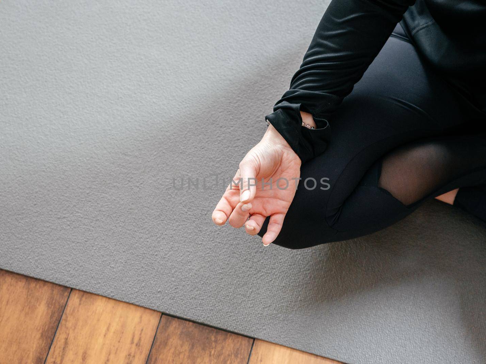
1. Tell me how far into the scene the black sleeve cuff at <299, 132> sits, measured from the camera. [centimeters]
63.5 cm
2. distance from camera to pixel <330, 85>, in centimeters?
63.3 cm
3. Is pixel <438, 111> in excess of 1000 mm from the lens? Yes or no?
No
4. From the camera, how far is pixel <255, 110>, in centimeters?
85.6 cm
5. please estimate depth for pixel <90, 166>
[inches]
32.6 in
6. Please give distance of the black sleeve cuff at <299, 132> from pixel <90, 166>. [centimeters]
38.7 cm
